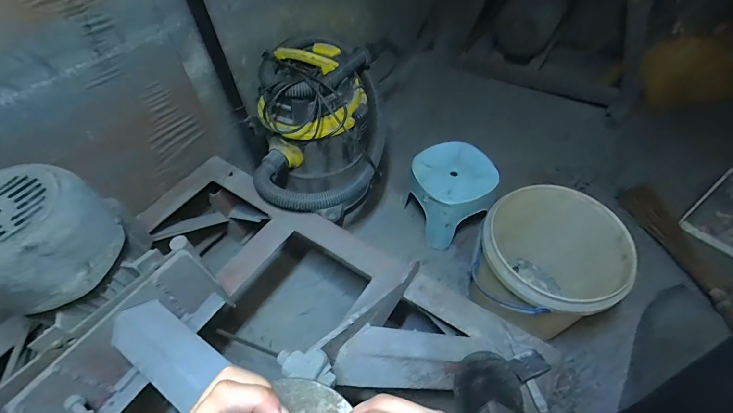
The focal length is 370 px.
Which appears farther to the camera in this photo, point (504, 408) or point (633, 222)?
point (633, 222)

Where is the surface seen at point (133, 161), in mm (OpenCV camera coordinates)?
(-481, -94, 766)

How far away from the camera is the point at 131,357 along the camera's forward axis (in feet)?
1.783

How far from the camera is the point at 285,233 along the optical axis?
2.586 feet

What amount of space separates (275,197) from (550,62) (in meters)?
1.130

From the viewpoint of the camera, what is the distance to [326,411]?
309mm

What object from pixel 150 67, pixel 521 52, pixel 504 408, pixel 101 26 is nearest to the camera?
pixel 504 408

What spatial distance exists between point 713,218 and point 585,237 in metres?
0.494

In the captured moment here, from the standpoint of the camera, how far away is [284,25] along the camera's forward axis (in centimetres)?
96.9

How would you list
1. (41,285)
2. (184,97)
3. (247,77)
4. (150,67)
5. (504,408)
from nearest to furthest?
(41,285) < (504,408) < (150,67) < (184,97) < (247,77)

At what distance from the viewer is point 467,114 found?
138.1cm

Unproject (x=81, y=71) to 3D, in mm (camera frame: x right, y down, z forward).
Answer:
(-480, -226, 623)

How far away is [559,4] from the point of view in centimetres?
122.7

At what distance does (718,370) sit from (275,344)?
0.826 m

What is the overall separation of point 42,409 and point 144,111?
1.726 feet

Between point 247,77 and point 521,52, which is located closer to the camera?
point 247,77

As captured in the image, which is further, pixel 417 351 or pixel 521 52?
pixel 521 52

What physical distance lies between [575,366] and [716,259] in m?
0.501

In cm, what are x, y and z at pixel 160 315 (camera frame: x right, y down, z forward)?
(-31.4, 16.6, 56.7)

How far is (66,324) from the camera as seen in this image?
1.710ft

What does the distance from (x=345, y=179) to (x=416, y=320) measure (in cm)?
41.4

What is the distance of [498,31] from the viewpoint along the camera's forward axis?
1380 mm

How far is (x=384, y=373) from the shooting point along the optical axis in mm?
531
